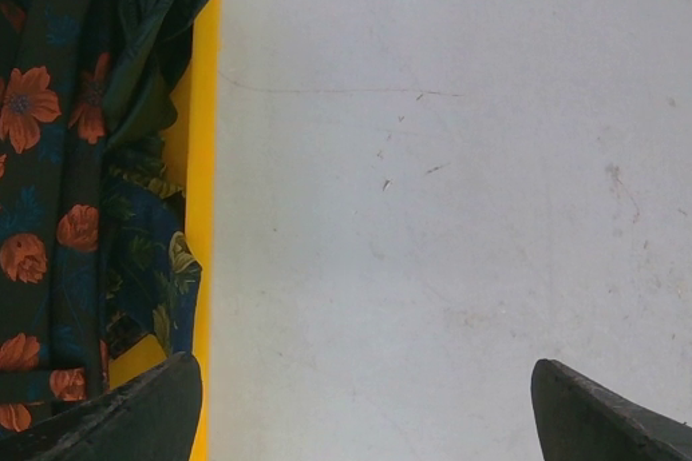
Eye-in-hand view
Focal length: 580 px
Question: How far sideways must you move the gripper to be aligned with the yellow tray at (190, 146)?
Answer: It's 8.1 cm left.

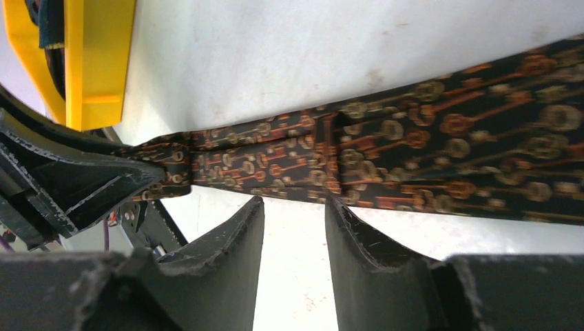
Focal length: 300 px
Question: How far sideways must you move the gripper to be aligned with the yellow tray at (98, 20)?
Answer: It's 18.8 cm left.

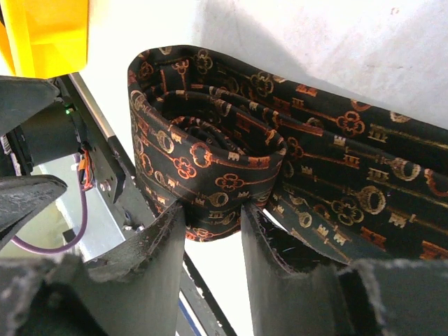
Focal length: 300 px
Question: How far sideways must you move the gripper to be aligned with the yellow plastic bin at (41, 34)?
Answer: It's 13.2 cm left.

